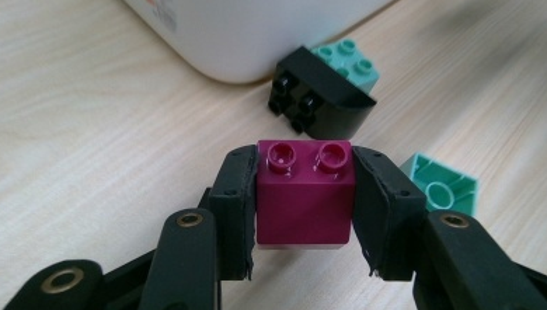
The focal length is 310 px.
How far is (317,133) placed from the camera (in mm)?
159

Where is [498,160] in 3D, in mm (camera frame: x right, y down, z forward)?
(132, 3, 175)

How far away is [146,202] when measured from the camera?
137mm

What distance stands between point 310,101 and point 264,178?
63 mm

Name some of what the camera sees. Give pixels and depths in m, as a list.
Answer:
- magenta brick (303, 198): 0.092 m

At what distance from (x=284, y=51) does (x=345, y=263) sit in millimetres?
106

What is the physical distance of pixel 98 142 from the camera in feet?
0.484

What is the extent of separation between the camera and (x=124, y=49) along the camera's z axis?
176mm

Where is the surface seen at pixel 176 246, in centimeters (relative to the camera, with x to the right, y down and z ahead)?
(-2.0, 1.8, 6.1)

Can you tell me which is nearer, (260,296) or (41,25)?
(260,296)

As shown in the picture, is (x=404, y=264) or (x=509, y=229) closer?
(x=404, y=264)

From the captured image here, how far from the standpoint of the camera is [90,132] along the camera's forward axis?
14.9cm

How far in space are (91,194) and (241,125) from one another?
0.077 m

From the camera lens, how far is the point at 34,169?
0.137 m

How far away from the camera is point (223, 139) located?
157 mm

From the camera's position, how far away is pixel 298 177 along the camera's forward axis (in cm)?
9.2

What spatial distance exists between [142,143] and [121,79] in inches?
1.70
